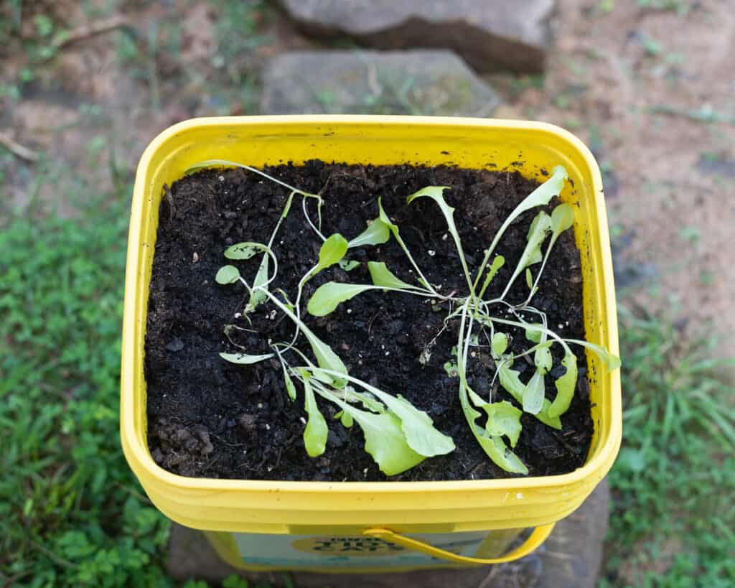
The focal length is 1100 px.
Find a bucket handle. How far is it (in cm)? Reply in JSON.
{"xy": [461, 559], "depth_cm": 69.8}
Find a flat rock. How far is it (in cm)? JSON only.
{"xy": [375, 84], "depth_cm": 110.7}
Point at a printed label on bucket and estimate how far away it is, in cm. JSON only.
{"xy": [362, 550], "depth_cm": 73.3}
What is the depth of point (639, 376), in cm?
100.6
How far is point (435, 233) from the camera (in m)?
0.727
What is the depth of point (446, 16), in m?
1.187
